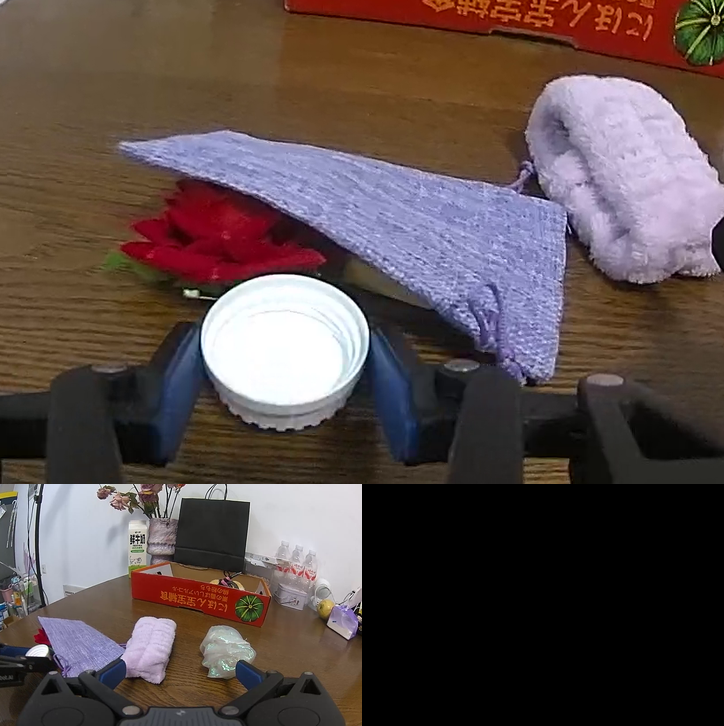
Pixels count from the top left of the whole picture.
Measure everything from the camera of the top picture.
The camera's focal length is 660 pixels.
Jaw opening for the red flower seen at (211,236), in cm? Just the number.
2.6

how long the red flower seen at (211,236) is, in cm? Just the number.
5.0

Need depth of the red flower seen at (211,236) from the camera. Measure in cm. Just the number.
17.4

